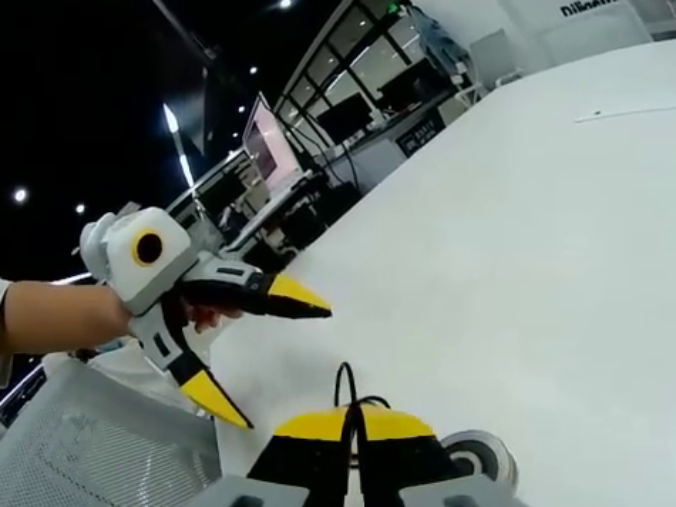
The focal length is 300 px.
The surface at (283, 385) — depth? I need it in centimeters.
26.6 cm.

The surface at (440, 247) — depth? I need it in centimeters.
28.9 cm.

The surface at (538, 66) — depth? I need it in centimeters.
149.4 cm.

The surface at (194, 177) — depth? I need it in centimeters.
465.3 cm.

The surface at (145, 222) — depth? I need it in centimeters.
19.4 cm.

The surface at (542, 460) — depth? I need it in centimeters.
8.2 cm.

